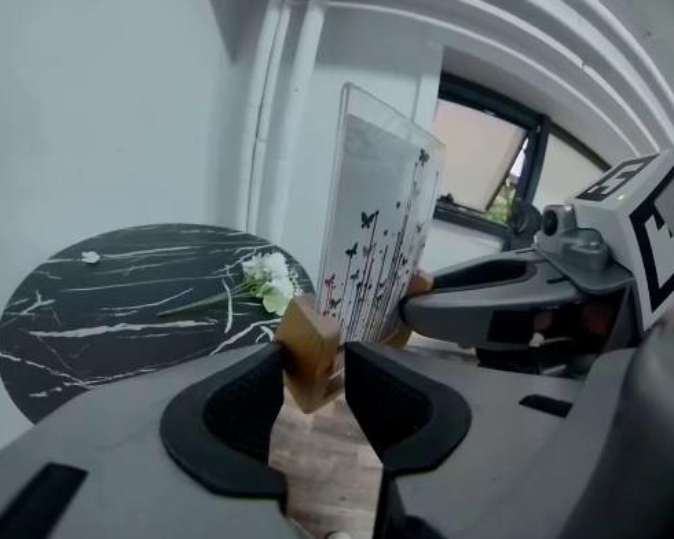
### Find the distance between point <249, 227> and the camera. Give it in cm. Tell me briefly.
The z-distance from the camera to point <249, 227> is 94.7 cm.

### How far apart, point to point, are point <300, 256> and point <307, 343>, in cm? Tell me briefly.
Point <307, 343> lies at a distance from point <300, 256> of about 113.9 cm.

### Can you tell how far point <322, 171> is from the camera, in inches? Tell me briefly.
Relative to the camera, point <322, 171> sits at a depth of 38.4 in.

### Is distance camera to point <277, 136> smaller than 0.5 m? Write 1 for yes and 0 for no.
0

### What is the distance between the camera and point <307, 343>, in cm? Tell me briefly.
Seen from the camera, point <307, 343> lies at a depth of 9.1 cm.

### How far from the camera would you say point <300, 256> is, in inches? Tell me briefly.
Relative to the camera, point <300, 256> sits at a depth of 47.5 in.

